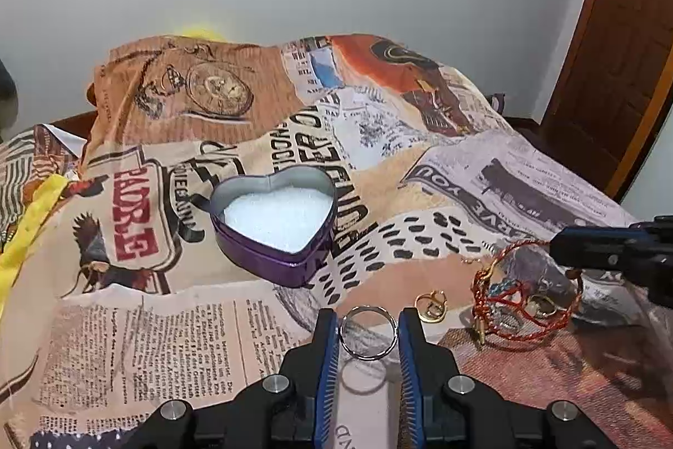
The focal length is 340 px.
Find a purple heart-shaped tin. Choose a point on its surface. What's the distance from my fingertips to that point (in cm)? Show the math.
Where the fingertips would meet: pixel (369, 322), depth ≈ 13.1 cm
Purple heart-shaped tin: pixel (281, 268), depth ≈ 22.5 cm
Ahead = object depth - fingertip depth = 22.5 - 13.1 = 9.4 cm
Right of the fingertips ≈ -6.0 cm
Down from the fingertips ≈ -1.2 cm
Total distance = √(ahead² + right² + down²) = √(9.4² + (-6.0)² + (-1.2)²) = 11.2 cm
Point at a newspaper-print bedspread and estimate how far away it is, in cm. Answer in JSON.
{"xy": [126, 313], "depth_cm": 18.2}
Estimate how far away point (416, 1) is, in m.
1.299
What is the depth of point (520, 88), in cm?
188.7
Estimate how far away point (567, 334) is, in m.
0.166
